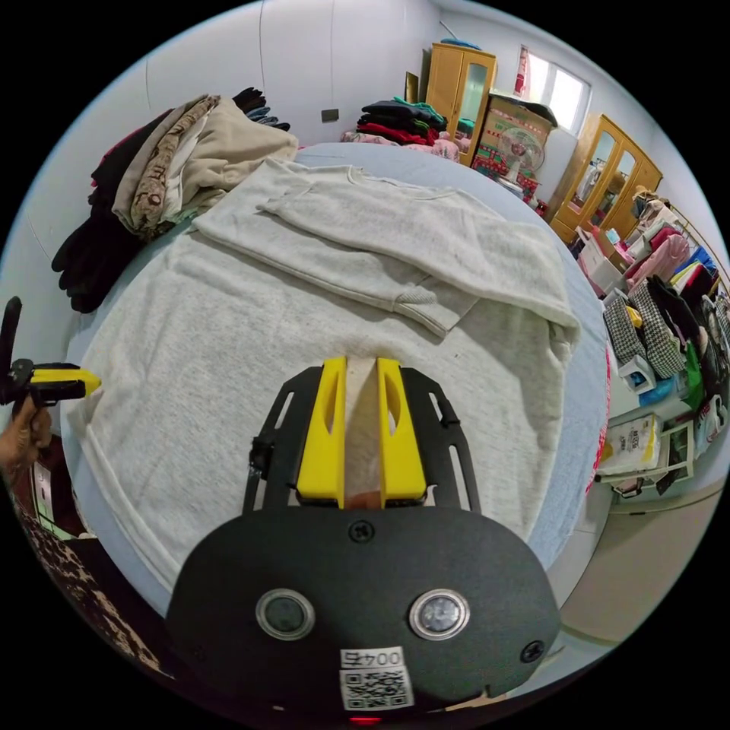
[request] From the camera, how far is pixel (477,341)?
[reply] I'd say 22.2 centimeters.
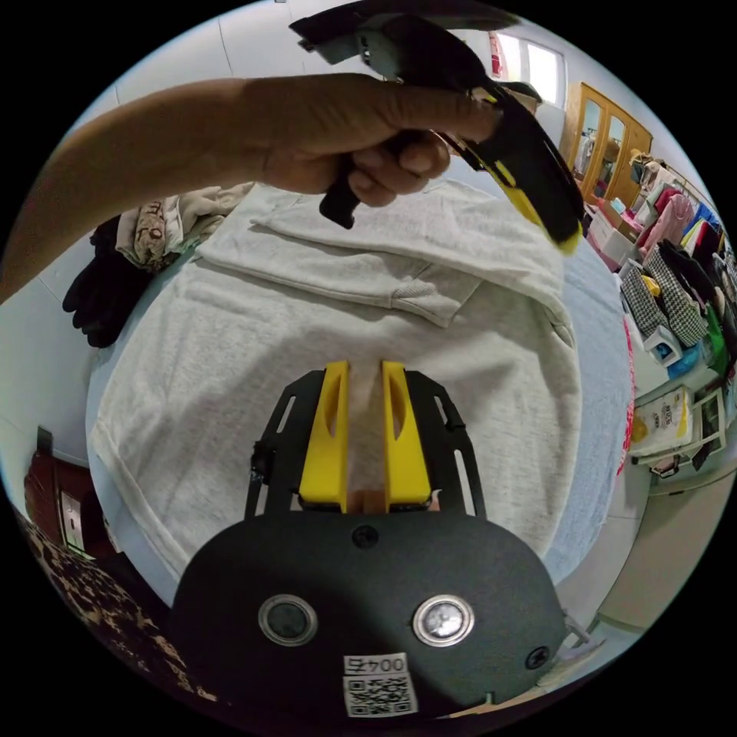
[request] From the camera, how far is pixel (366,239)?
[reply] I'd say 27.0 centimeters.
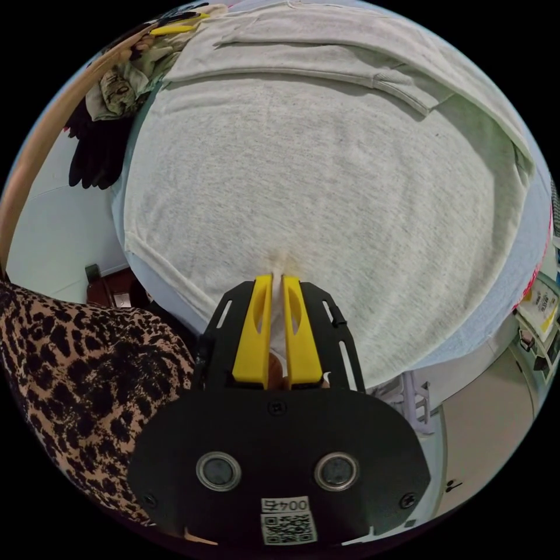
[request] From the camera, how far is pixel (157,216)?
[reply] I'd say 27.0 centimeters.
